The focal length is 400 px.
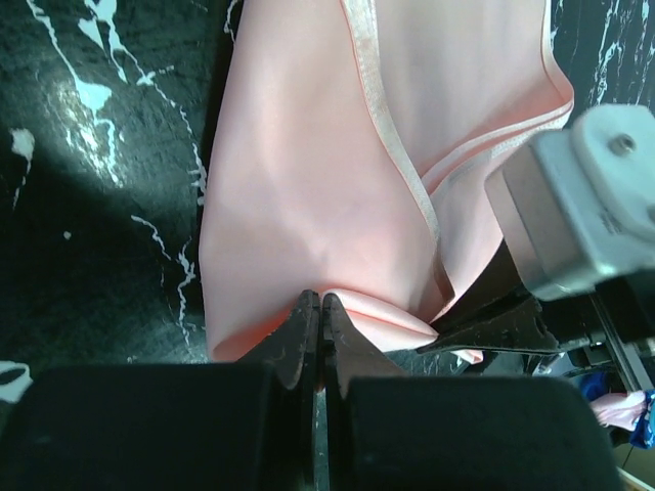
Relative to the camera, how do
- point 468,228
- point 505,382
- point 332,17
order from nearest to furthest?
point 505,382, point 332,17, point 468,228

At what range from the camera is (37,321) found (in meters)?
0.113

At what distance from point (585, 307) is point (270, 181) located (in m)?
0.121

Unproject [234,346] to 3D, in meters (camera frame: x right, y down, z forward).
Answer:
(-0.036, 0.037, 0.152)

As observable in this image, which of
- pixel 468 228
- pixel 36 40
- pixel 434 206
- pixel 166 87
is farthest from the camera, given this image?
pixel 468 228

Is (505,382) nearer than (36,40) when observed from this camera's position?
Yes

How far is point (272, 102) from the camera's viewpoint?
14.2cm

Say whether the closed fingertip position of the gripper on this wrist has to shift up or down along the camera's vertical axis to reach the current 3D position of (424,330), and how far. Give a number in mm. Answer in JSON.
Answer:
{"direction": "down", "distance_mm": 26}

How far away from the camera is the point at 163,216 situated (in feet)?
0.421

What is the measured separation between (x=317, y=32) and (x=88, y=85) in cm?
8.2

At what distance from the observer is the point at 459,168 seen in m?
0.241

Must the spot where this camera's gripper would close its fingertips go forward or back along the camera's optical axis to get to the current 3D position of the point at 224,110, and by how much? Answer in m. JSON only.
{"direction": "back", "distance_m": 0.020}

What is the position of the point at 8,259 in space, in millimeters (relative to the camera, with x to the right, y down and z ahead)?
(-84, 3, 104)

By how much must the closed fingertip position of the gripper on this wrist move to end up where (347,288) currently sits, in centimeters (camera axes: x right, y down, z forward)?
(1.0, -0.1, 3.6)

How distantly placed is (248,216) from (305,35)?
69 mm

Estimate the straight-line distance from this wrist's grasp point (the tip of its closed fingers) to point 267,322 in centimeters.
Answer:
2.7

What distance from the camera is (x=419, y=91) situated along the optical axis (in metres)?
0.198

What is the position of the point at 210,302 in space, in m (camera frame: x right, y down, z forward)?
(-0.043, 0.019, 0.144)

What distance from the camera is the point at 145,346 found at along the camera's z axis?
0.138m

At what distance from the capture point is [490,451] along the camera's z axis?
0.105ft

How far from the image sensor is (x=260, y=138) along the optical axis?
5.56 inches

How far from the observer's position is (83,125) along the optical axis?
4.16 inches

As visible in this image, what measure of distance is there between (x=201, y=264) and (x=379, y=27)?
0.403 ft

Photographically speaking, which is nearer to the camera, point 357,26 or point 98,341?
point 98,341

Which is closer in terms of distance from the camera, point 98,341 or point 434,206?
point 98,341

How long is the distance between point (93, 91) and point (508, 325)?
0.587 ft

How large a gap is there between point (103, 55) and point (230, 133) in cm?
4.1
